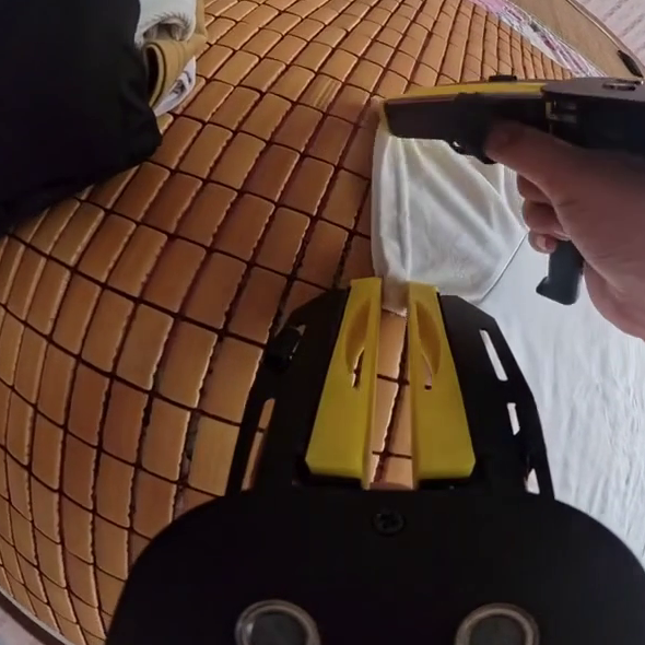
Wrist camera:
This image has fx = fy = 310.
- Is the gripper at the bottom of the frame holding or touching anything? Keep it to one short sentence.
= Its yellow fingertips are at the edge of a white cloth, seemingly touching or pinching it.
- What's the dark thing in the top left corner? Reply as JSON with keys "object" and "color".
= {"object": "dark fabric item, possibly folded clothing", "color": "black"}
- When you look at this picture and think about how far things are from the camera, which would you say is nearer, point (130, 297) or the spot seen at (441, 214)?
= point (130, 297)
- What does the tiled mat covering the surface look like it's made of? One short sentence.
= It looks like bamboo or wood tiles strung together.
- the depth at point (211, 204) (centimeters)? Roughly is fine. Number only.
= 17
